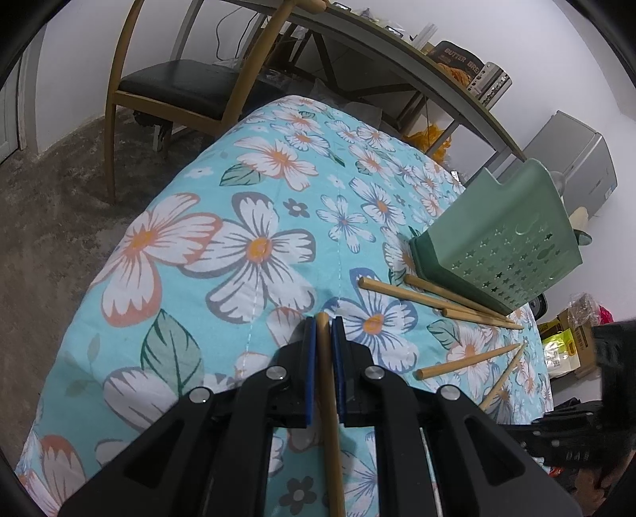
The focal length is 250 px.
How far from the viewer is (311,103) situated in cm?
32.5

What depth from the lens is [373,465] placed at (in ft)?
0.28

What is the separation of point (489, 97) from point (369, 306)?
2.459ft

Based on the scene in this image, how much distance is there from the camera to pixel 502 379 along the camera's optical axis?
17.3cm

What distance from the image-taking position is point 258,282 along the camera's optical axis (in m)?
0.11

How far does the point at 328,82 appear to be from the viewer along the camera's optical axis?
1.21 meters

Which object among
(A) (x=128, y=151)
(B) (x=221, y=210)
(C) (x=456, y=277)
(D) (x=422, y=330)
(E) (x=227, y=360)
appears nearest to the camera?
(E) (x=227, y=360)

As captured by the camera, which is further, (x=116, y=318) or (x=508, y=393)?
(x=508, y=393)

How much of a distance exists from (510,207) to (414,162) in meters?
0.27

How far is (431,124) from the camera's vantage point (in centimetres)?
139.4

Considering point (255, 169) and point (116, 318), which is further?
point (255, 169)

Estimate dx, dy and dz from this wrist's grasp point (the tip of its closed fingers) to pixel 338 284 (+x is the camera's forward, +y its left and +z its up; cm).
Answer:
(1.0, -1.2, 2.6)

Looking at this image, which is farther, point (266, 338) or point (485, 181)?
point (485, 181)

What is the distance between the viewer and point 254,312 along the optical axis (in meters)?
0.10

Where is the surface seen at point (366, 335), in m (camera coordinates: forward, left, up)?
(0.132, -0.027, -0.038)

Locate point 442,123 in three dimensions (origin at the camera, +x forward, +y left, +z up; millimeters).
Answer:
(1427, -930, 1078)

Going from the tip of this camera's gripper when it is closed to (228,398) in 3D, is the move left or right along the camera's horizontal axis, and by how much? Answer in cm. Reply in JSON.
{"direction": "left", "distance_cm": 3.0}

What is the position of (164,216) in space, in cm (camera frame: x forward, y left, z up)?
(10.7, 8.0, 2.7)

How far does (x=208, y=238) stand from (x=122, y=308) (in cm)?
5.2

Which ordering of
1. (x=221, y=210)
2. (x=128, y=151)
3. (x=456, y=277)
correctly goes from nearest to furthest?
(x=221, y=210)
(x=456, y=277)
(x=128, y=151)

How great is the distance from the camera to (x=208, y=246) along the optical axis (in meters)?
0.10

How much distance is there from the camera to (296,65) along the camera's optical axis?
1.27 meters

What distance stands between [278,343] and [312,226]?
0.08 meters

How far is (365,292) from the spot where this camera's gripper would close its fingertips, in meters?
0.04

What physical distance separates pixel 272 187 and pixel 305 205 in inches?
1.03

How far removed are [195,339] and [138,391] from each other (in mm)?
32

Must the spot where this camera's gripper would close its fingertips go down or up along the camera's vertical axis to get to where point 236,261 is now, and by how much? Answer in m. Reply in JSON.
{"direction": "up", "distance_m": 0.038}
